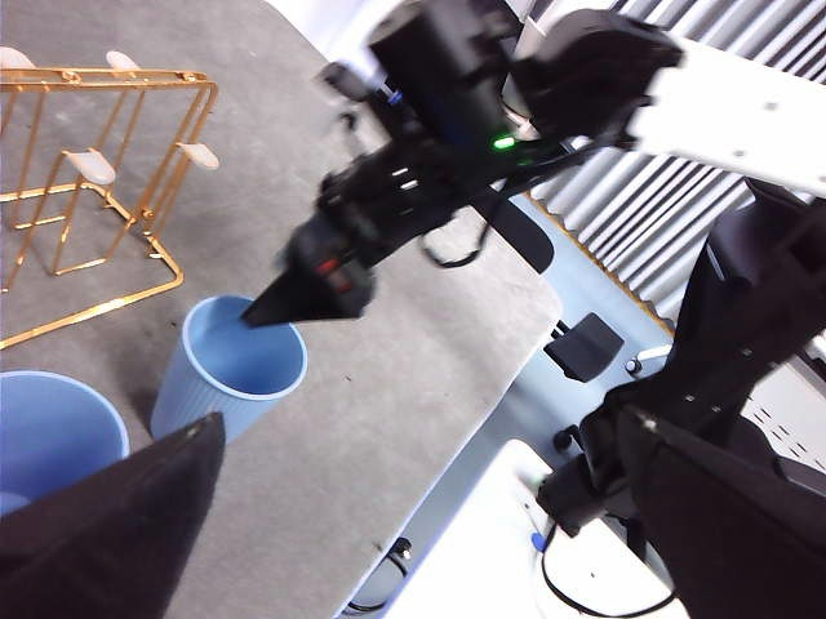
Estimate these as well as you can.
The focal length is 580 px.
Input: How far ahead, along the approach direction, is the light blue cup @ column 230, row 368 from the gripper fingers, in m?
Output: 0.273
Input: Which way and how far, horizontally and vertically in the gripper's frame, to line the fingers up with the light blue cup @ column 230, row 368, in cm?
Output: left 14.1, down 11.8
